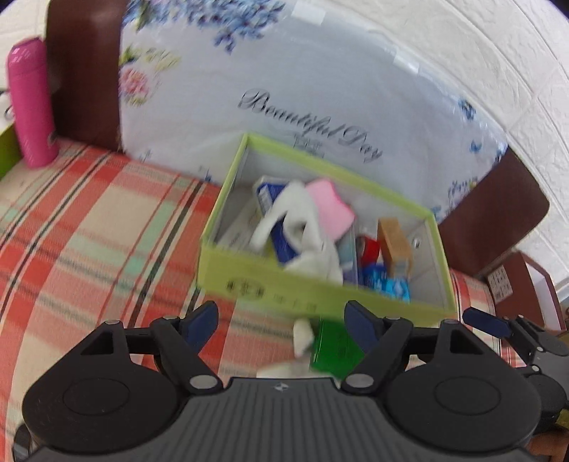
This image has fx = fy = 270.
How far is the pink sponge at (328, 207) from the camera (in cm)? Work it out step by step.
Physical size ≈ 7.2 cm
Edge pixels: (311, 182), (346, 232)
Size in the image = sqrt((346 - 311)^2 + (232 - 182)^2) = 61 px
Distance from the camera = focal length * physical size / size in the image = 270 * 7.2 / 61 = 31.9 cm
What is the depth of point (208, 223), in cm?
19.3
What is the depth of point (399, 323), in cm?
9.0
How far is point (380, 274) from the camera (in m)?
0.269
